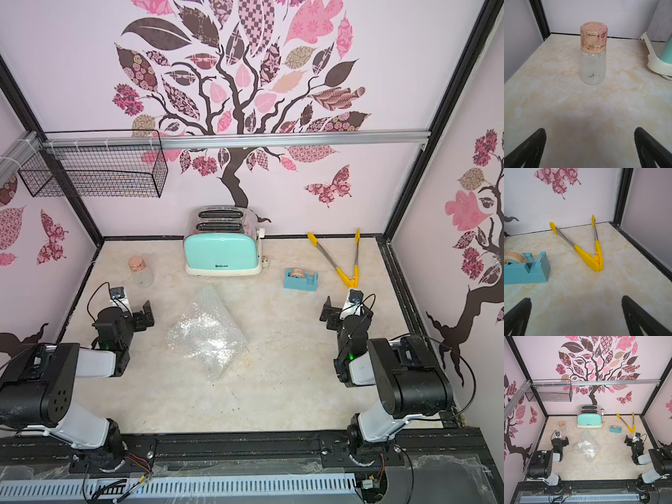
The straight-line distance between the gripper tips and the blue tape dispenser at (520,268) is 168 millimetres.
